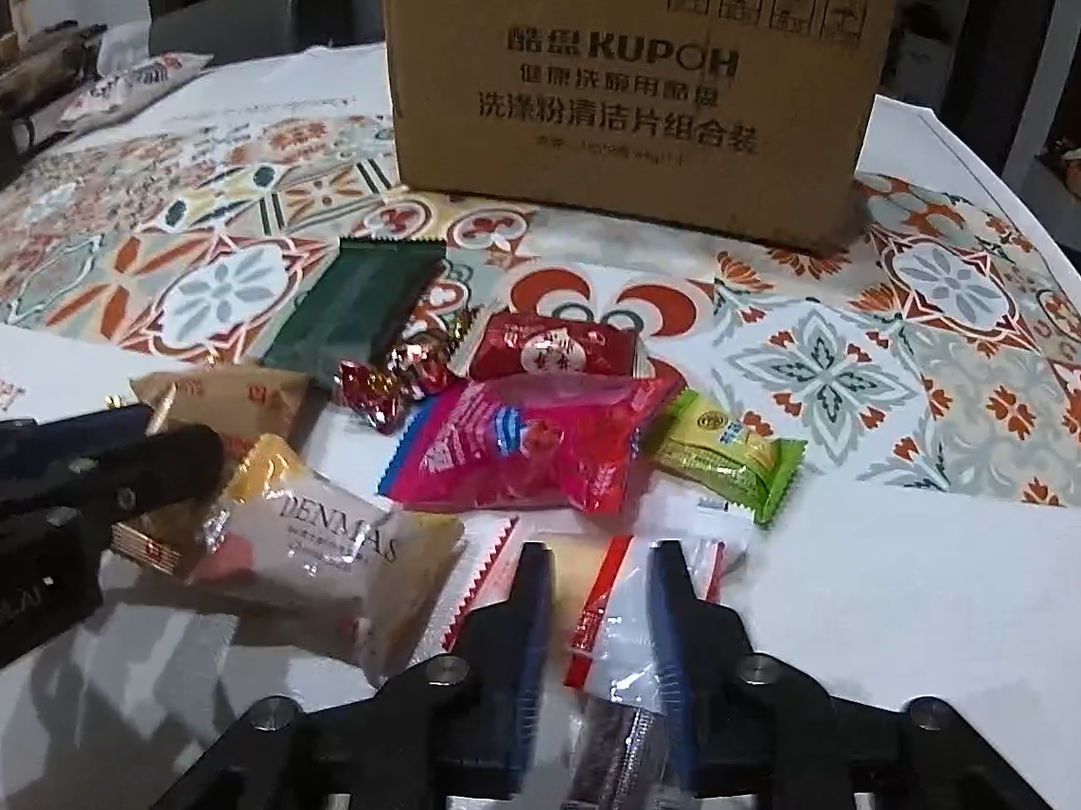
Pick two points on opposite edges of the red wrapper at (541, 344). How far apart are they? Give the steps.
True size: about 5.3 cm
Opposite edges: (478, 346), (636, 342)
Size in the image = sqrt((636 - 478)^2 + (346 - 342)^2) = 158 px
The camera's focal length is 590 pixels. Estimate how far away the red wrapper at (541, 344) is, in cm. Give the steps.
Distance = focal length * true size / size in the image = 590 * 5.3 / 158 = 19.8 cm
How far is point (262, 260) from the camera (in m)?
0.253
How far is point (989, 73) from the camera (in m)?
2.171
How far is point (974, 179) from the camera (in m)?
0.406
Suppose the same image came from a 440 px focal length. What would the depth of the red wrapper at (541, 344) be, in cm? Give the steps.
Distance = focal length * true size / size in the image = 440 * 5.3 / 158 = 14.8 cm
